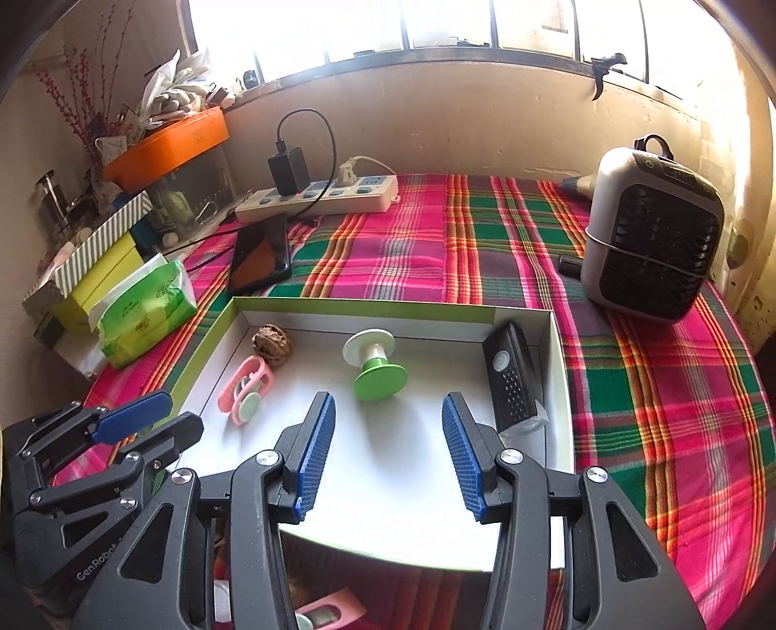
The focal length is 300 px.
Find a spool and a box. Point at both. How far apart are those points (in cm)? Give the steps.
Spool: at (367, 351), depth ≈ 18.0 cm
Box: at (389, 495), depth ≈ 14.2 cm
Difference in the image plane ≈ 7.7 cm
Depth difference = 18.0 − 14.2 = 3.8 cm
Straight-line distance = √(difference in the image plane² + depth difference²) = √(7.7² + 3.8²) = 8.6 cm
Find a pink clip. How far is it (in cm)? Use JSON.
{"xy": [254, 377], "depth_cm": 18.6}
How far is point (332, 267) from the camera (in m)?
0.288
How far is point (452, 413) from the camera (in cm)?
10.4
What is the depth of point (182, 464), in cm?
16.2
